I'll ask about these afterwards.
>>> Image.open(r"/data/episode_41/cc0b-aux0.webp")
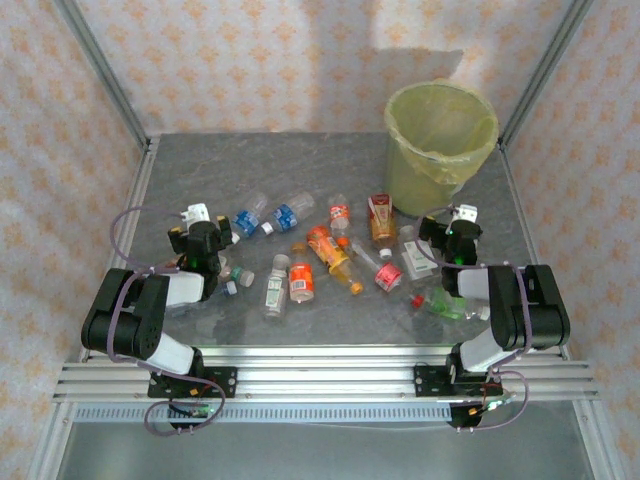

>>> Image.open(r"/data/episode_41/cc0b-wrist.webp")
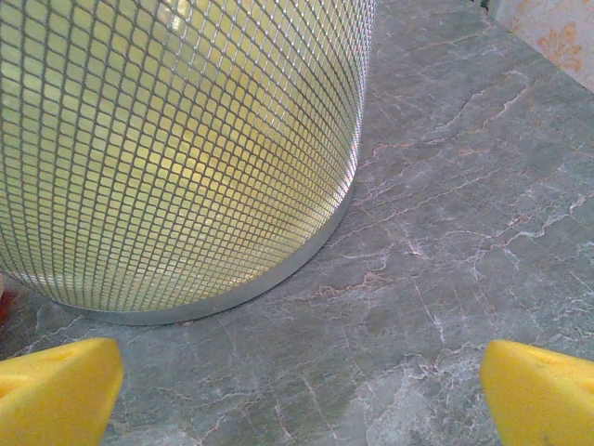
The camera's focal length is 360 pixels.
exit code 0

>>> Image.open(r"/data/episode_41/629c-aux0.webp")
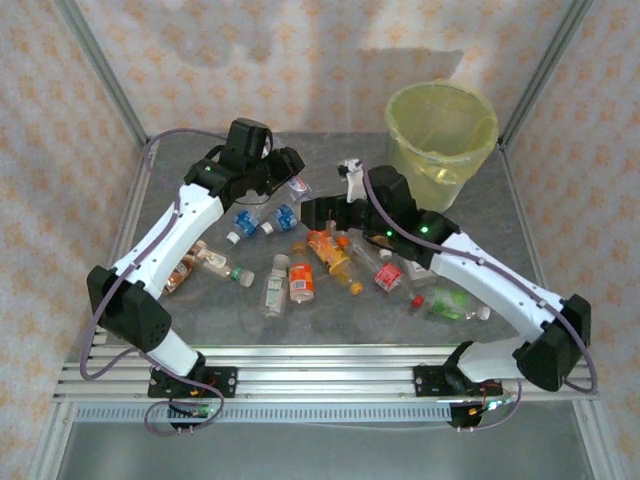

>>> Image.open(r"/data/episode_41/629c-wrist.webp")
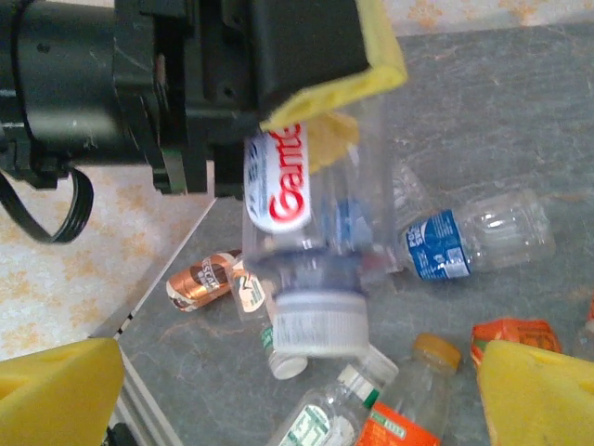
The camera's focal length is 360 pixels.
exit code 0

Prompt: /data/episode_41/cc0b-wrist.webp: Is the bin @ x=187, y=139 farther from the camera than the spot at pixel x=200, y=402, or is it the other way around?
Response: the spot at pixel x=200, y=402

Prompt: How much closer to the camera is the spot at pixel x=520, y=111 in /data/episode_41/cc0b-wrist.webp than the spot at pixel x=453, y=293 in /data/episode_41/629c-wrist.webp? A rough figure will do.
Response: 0.12 m

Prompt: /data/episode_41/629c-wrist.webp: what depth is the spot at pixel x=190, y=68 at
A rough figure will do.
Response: roughly 0.10 m

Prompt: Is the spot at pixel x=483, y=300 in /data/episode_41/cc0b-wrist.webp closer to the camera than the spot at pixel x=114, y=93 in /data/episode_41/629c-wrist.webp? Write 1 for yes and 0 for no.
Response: 0

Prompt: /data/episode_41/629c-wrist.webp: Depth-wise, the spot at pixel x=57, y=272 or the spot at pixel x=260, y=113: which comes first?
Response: the spot at pixel x=260, y=113

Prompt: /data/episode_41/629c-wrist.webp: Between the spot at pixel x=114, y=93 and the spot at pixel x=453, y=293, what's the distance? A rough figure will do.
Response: roughly 0.35 m

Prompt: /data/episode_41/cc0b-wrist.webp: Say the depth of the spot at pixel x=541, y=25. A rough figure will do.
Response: roughly 0.35 m

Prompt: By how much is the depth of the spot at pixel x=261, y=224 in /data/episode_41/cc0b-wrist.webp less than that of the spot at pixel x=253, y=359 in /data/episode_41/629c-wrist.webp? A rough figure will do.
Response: 0.31 m

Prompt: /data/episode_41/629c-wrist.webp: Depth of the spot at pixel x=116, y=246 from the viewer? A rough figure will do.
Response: roughly 0.66 m

